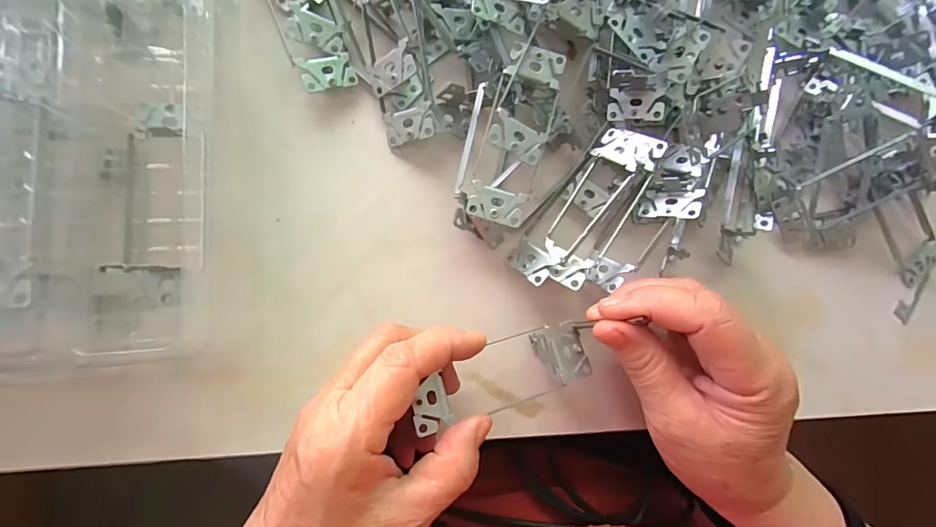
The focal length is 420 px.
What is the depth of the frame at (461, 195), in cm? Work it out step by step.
Edge pixels: (512, 75), (476, 237)
True size ≈ 10.0 cm
Size in the image = √((512 − 476)² + (237 − 75)²) = 166 px
Depth = focal length × true size / size in the image = 420 × 10.0 / 166 = 25.3 cm
